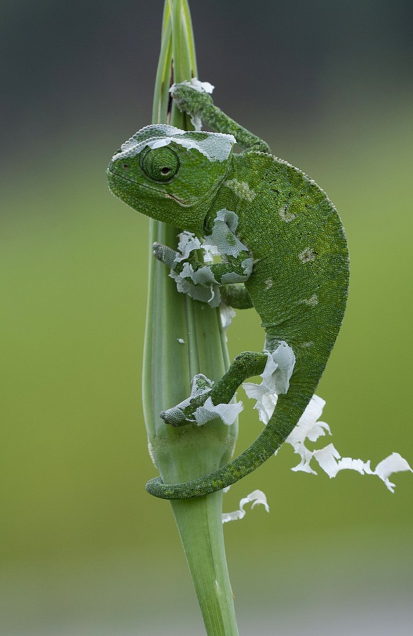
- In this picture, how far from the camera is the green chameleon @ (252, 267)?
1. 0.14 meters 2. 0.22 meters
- 2
